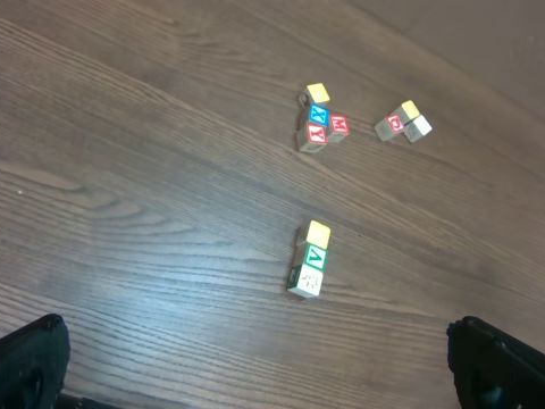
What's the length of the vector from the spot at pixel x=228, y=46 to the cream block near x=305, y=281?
14.1 inches
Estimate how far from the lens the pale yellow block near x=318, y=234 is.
18.5 inches
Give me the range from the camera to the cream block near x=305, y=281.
17.5 inches
